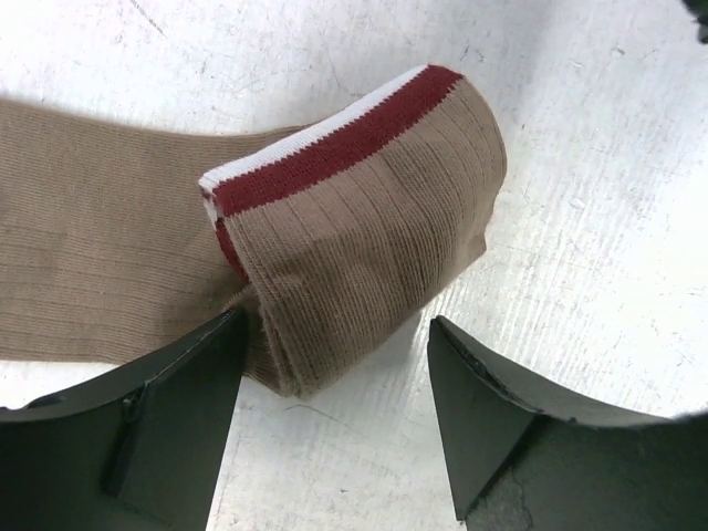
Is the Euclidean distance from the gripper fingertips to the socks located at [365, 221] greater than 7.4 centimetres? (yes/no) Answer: no
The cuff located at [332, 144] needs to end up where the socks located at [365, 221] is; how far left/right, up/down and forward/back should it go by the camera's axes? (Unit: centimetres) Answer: right: 0.8 centimetres, down: 1.9 centimetres, back: 0.4 centimetres
